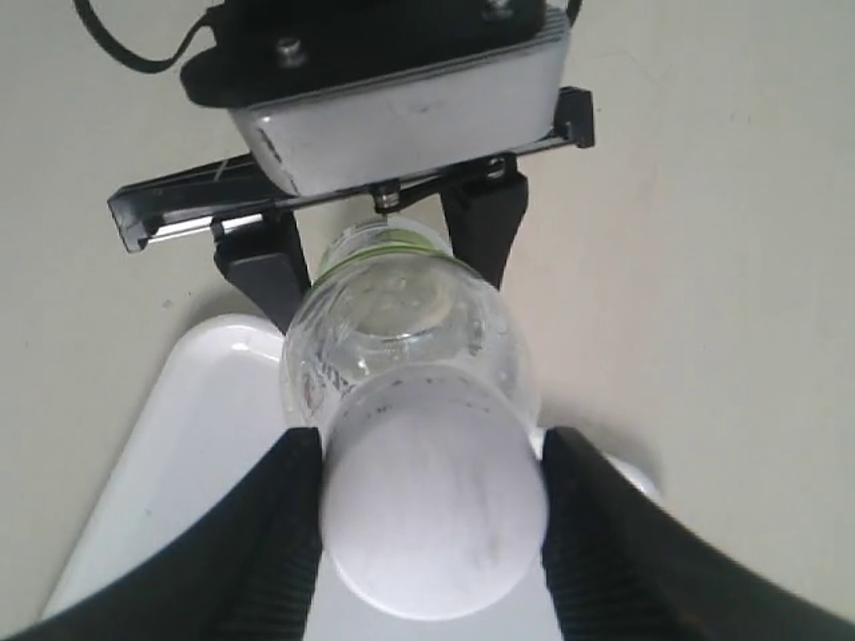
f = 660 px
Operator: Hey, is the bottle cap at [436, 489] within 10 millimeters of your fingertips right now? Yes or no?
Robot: no
